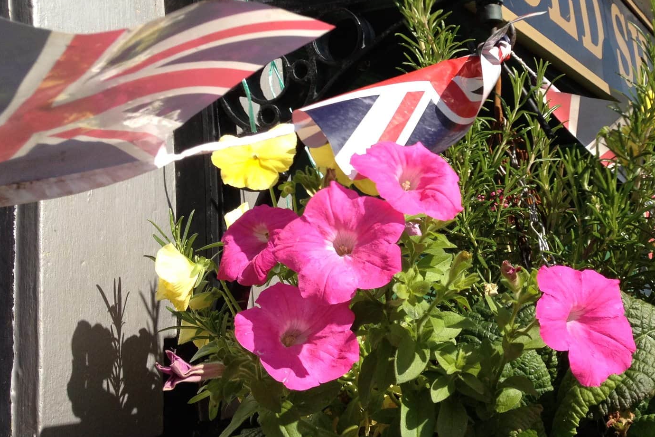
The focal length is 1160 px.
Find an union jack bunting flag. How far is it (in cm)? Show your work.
Location: (403, 109)
Endpoints: (307, 146), (509, 54)
Size in the image = √((509 - 307)² + (146 - 54)²) = 222 px
Real size ≈ 20.3 cm
Depth = focal length · real size / size in the image = 1160 · 20.3 / 222 = 106.1 cm
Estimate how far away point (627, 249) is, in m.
1.082
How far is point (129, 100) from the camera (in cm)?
83.9
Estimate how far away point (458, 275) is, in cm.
97.0
